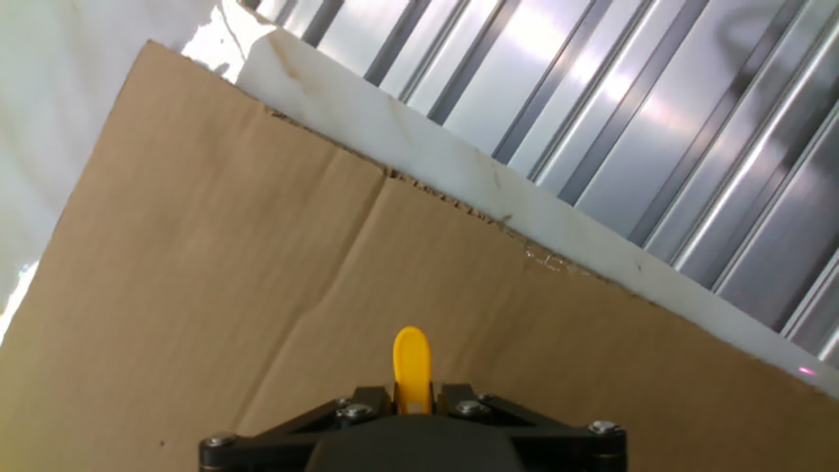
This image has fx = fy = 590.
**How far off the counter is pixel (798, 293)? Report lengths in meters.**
0.000

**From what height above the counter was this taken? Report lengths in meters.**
0.306

